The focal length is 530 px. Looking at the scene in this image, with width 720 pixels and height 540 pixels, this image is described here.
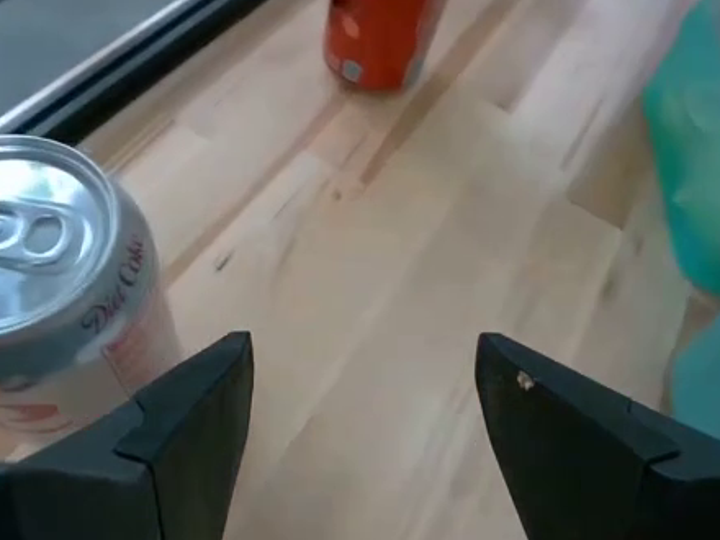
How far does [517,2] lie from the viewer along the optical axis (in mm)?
417

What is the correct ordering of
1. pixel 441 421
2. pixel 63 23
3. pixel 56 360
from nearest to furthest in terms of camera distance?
pixel 56 360 < pixel 441 421 < pixel 63 23

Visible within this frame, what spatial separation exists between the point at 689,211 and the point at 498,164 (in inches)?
4.14

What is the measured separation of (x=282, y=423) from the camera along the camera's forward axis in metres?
0.224

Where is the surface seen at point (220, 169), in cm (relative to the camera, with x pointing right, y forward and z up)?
(-7.6, 28.3, 5.5)

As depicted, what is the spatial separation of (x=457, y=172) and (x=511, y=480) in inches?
9.57

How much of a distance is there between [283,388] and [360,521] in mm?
62

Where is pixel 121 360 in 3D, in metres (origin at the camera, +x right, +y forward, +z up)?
(-0.062, 0.133, -0.024)

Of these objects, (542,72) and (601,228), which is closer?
(601,228)

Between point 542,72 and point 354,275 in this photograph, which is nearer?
point 354,275

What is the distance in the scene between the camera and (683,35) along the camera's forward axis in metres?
0.345

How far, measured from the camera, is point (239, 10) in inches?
13.63

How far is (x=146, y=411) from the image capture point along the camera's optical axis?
6.8 cm

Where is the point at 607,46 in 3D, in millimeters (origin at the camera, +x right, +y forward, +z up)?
(185, 409, 168)

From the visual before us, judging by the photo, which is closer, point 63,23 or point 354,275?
point 354,275

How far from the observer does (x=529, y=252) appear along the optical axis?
296 millimetres

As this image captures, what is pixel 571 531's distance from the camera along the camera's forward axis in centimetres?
7.6

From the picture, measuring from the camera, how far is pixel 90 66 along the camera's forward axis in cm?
28.1

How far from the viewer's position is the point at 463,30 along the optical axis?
38.6cm

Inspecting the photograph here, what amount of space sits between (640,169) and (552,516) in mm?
321

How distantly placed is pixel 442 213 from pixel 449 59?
132 mm

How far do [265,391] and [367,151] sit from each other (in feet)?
0.505

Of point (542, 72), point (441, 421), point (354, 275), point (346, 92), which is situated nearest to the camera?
point (441, 421)
